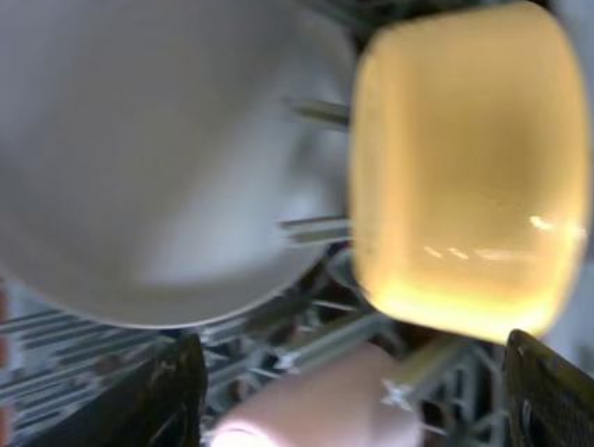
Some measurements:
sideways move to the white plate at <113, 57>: 103 millimeters left
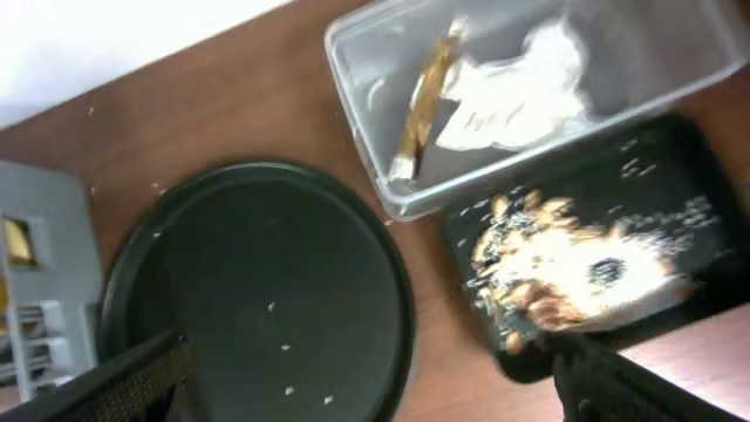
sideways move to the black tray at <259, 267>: 130 millimeters left
